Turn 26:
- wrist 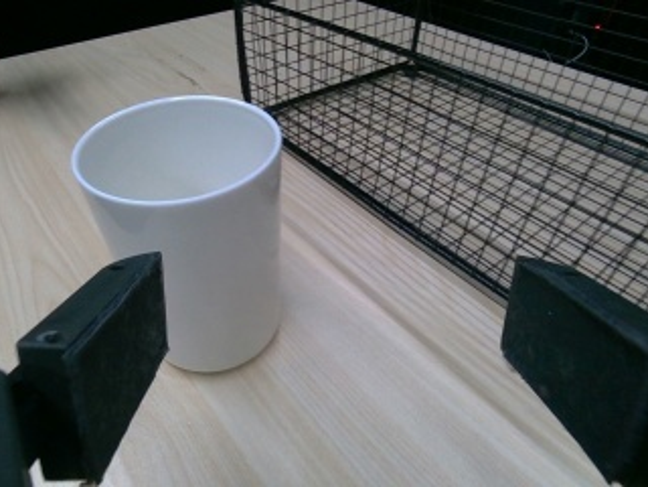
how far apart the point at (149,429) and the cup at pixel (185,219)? 4.0 in.
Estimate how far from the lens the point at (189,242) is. 5.4 in.
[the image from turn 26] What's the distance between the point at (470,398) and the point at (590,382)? 5.3 in.
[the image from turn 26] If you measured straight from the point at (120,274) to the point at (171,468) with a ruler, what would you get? 4.8 in.
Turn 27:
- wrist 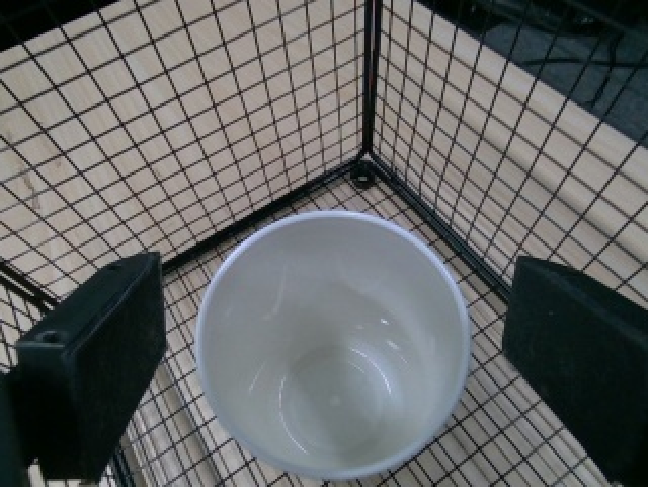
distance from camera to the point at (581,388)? 2.8 in.
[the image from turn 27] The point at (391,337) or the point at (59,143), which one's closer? The point at (391,337).
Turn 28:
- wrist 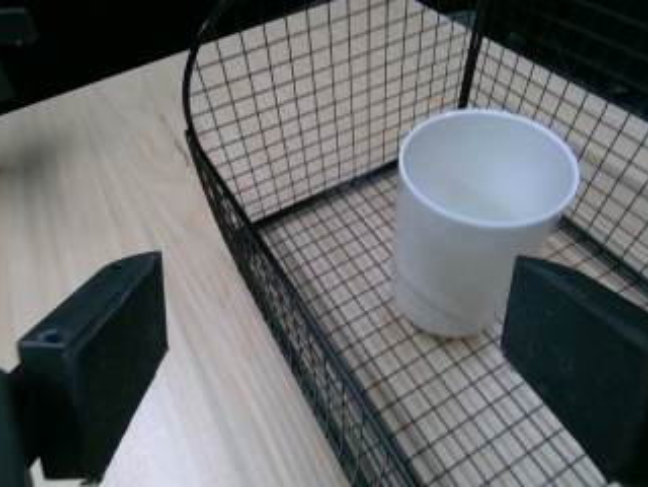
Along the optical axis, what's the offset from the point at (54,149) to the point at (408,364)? -5.8 in.
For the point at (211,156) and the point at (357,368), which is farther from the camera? The point at (211,156).
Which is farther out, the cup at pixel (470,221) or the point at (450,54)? The point at (450,54).
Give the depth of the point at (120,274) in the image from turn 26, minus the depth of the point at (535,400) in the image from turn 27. -5.1 in.
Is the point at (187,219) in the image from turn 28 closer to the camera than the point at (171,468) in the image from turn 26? No.
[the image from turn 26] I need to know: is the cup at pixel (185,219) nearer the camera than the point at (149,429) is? Yes.
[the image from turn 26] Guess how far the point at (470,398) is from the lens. 7.9 in.
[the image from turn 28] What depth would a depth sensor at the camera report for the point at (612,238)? 11.9 in.
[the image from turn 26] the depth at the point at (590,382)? 3.0 in.
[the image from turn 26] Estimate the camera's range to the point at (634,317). 2.9 in.
